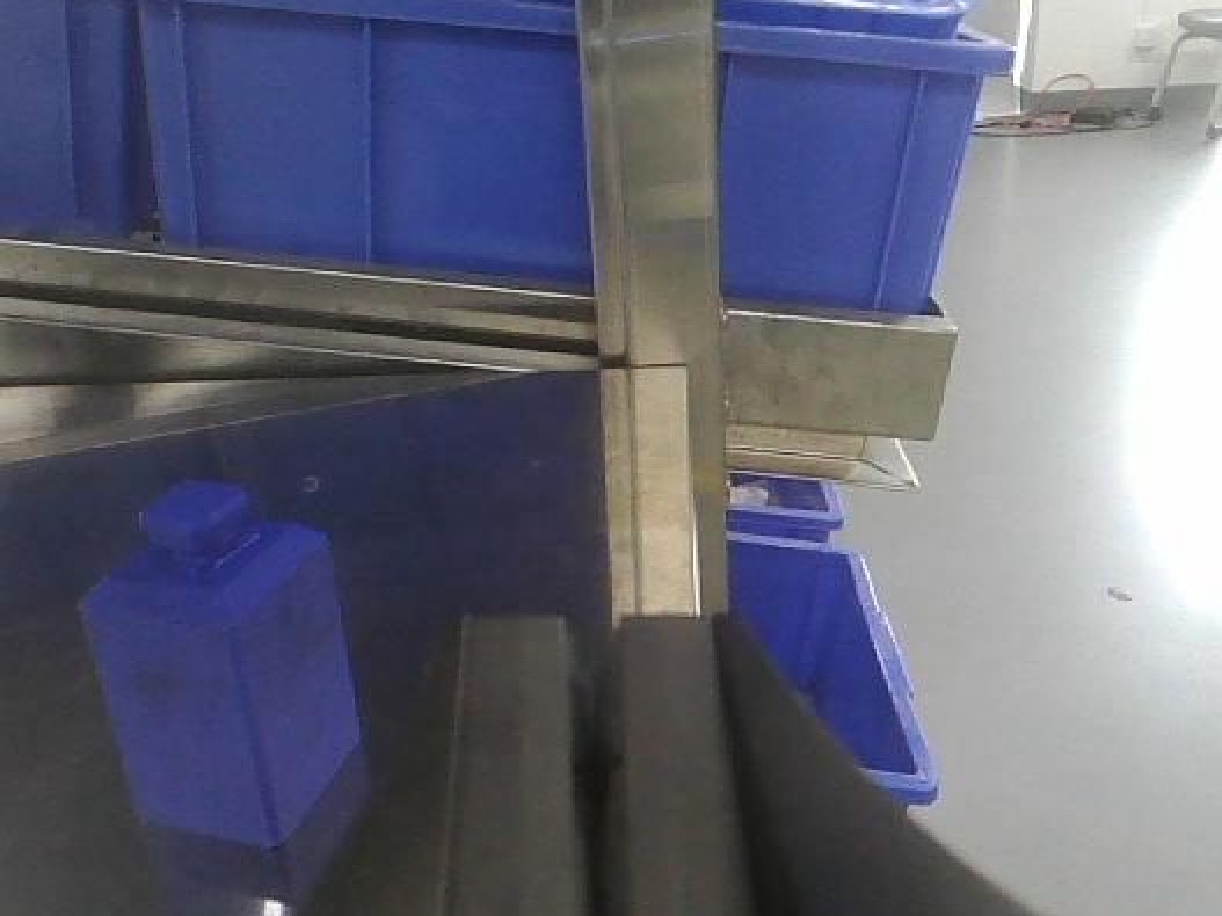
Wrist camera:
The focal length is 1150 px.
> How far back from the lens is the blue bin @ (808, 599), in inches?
Around 44.6 in
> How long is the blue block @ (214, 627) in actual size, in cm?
Around 9.4 cm
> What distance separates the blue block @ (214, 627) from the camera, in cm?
Around 27.1 cm
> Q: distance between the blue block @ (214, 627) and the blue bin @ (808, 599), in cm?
Around 92.5 cm
